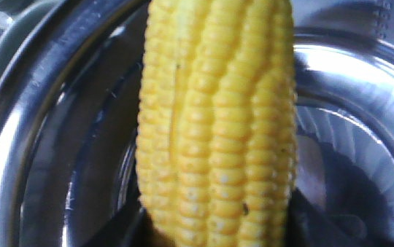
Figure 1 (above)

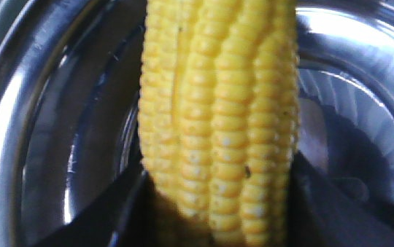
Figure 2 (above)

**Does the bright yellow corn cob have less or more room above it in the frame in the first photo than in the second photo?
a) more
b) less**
a

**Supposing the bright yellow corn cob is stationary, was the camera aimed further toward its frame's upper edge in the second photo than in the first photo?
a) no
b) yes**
a

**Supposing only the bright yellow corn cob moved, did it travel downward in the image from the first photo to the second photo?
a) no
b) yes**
a

